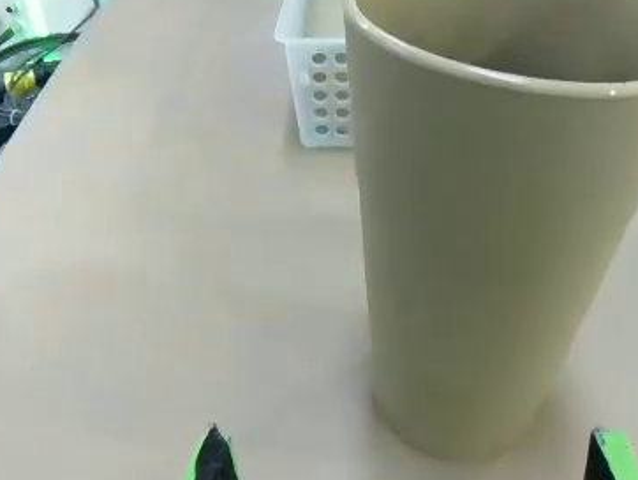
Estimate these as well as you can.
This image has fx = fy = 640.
Which of these two is further from the camera: pixel (208, 18), pixel (367, 89)?
(1) pixel (208, 18) (2) pixel (367, 89)

1

Need to know if pixel (556, 247) is further from the camera than pixel (97, 258).
(1) No (2) Yes

1

closer one? pixel (353, 403) / pixel (506, 297)
(1) pixel (506, 297) (2) pixel (353, 403)

1

What's the distance to pixel (367, 165) from the camera position?
(1) 10.6 in (2) 6.1 in (3) 18.4 in

2

Find the distance between pixel (367, 89) and pixel (556, 247).
(1) 3.5 in (2) 2.2 in

2

What is the direct line distance between pixel (97, 258) and pixel (208, 18)?
(1) 7.8 in (2) 5.5 in (3) 16.0 in (4) 11.2 in

4

